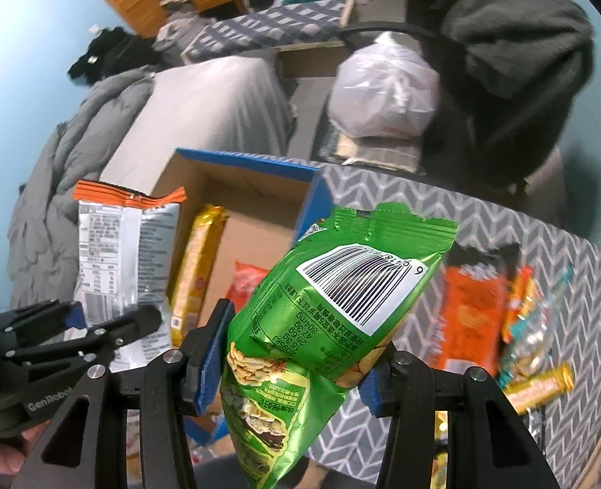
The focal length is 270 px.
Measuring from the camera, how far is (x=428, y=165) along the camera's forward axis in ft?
1.725

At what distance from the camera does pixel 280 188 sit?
0.313 m

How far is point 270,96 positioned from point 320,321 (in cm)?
111.7

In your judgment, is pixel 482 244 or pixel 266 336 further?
pixel 482 244

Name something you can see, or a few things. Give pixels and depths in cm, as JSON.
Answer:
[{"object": "rumpled grey quilt", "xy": [69, 142], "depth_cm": 83.2}, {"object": "white plastic bag", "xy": [384, 89], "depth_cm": 45.0}, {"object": "green snack bag", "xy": [323, 328], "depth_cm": 7.7}]

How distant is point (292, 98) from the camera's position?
4.369ft

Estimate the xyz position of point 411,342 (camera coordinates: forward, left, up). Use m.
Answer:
(0.272, -0.129, -0.112)

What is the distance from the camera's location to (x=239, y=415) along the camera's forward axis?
0.264 ft

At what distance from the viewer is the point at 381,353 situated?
80 mm

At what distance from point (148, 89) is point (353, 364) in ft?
4.900

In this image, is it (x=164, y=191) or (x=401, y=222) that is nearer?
(x=401, y=222)

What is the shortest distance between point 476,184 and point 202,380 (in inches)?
24.39

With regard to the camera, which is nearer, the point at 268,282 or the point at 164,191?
the point at 268,282

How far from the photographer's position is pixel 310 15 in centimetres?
103.9

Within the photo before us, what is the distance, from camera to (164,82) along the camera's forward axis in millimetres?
1042

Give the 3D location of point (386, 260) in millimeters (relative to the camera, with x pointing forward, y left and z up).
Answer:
(84, -29, -5)

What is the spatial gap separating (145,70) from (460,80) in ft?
4.868

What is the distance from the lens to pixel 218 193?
1.249 ft
